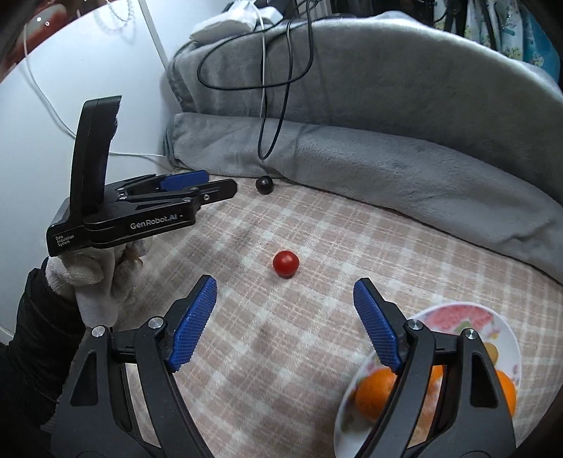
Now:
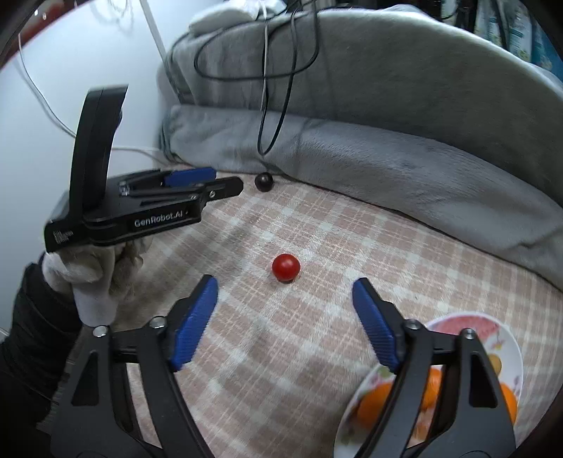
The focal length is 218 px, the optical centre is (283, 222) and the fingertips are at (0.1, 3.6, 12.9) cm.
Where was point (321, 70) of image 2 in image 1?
[316, 78]
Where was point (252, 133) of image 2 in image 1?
[252, 139]
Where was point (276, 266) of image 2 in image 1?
[276, 263]
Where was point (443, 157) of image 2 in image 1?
[433, 156]
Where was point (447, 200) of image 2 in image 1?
[438, 197]
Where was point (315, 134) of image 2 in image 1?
[312, 138]
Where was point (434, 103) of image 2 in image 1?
[424, 105]
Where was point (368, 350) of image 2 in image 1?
[365, 340]
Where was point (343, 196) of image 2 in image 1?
[339, 197]
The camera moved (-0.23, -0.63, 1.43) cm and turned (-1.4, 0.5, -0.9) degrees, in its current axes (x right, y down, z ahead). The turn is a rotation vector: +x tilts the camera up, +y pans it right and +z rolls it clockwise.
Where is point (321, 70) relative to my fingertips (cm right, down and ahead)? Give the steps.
Match in image 1: (316, 78)
Lens distortion: too large to triangulate
Depth by eye ≈ 19.0 cm
Right of the camera ≈ 4.1 cm
Down from the camera ≈ -16.3 cm
From the fingertips = (right, down, depth) - fingertips = (4.1, -16.3, 19.0) - (0.1, 3.6, 12.9) = (4.0, -19.9, 6.1) cm
Between the fingers? no
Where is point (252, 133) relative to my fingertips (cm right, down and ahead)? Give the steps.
Match in image 1: (252, 139)
Lens distortion: small
Corrected for the turn = (252, 139) rotated by (1.4, -0.5, 0.9) degrees = (251, 132)
Shift in x = 251 - 252 = -1 px, too small to triangulate
Depth by eye ≈ 26.9 cm
Right of the camera ≈ -4.1 cm
Down from the camera ≈ -11.7 cm
From the fingertips = (right, down, depth) - fingertips = (-4.1, -11.7, 26.9) - (0.1, 3.6, 12.9) = (-4.2, -15.3, 14.0) cm
Between the fingers? no
